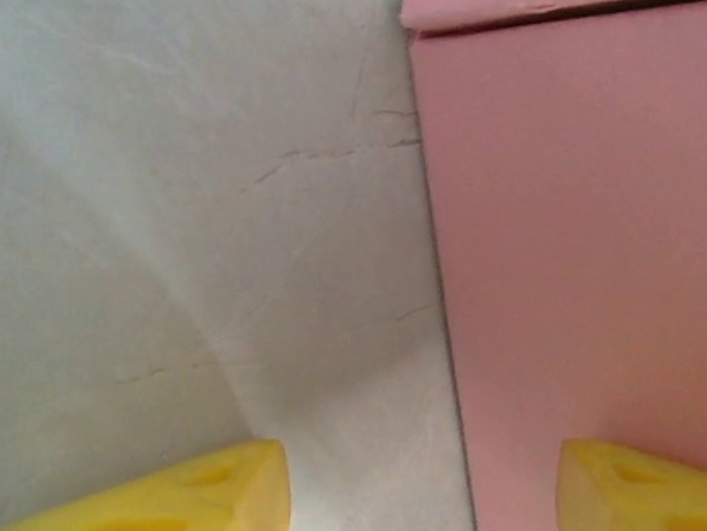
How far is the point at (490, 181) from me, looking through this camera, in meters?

0.090 m

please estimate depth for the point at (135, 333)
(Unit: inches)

3.3 in

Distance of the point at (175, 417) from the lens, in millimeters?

87 mm

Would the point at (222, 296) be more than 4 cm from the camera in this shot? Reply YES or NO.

YES

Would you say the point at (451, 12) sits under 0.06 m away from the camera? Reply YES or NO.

NO

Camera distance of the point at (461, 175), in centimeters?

9.5 cm

